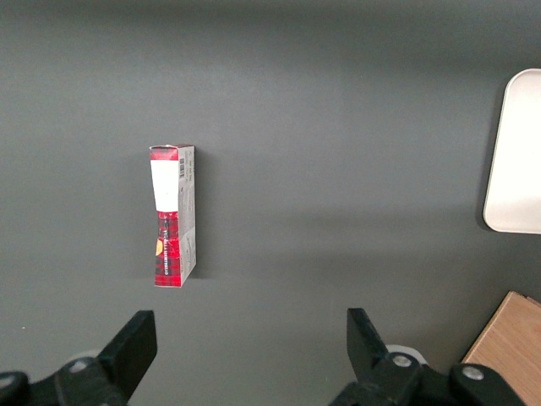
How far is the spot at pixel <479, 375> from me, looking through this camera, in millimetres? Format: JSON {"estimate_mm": 90}
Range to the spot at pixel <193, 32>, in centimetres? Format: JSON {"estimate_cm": 48.4}
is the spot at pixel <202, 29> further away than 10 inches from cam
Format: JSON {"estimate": true}
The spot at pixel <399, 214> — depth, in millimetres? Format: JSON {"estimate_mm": 543}
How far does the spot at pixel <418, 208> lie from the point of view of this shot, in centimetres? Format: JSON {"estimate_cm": 54.2}
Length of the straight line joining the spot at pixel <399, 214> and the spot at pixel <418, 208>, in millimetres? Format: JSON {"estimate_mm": 34}
